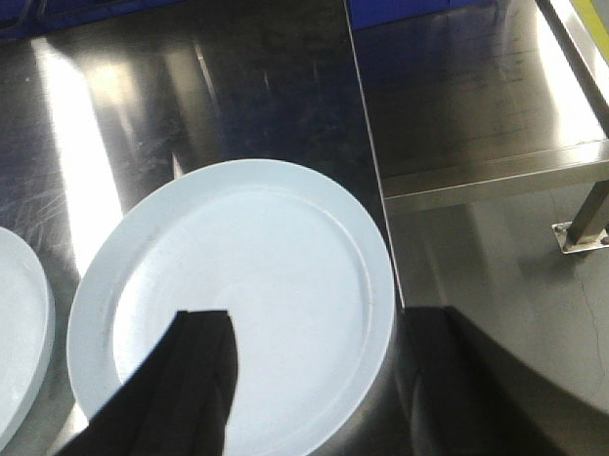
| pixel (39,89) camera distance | 44 cm |
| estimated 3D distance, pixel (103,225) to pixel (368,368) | 21 cm |
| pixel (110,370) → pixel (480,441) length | 25 cm |
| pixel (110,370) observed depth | 28 cm |
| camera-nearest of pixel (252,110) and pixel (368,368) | pixel (368,368) |
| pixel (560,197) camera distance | 116 cm |
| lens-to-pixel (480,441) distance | 7 cm |
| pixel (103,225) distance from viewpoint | 34 cm |
